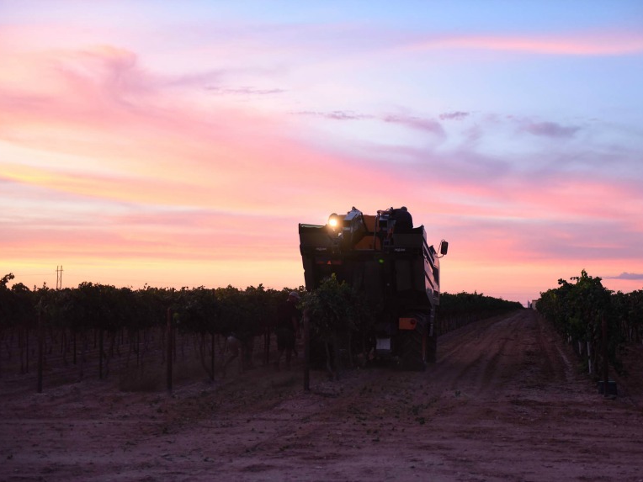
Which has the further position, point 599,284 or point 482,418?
point 599,284

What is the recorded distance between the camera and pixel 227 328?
897 inches

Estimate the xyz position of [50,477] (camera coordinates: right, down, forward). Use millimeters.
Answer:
(-3461, 3026, 9527)

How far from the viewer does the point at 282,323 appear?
75.9 ft

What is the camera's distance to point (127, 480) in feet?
30.4

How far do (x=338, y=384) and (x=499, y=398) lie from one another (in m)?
4.46

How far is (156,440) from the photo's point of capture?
1259 cm

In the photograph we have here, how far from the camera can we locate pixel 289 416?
1503 cm

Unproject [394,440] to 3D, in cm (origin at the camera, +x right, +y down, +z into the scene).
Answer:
(119, 326, 1214)

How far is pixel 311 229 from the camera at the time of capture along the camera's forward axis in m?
22.0

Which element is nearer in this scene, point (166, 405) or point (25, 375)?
point (166, 405)

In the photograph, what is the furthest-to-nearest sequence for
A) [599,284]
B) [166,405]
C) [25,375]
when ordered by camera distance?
1. [25,375]
2. [599,284]
3. [166,405]

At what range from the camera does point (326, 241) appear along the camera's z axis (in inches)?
867

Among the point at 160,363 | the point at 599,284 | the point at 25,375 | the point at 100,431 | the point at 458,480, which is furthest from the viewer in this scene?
the point at 160,363

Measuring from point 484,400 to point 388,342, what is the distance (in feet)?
19.1

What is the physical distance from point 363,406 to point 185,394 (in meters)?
5.22

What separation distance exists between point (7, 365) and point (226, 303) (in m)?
12.3

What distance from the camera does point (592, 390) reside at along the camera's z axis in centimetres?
1898

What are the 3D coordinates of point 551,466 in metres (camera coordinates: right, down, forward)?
(3.09, 3.03, 9.97)

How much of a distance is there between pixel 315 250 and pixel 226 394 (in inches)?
213

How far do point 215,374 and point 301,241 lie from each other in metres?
5.47

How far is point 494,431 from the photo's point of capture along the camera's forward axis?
13.0 metres

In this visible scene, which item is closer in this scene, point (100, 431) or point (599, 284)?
point (100, 431)
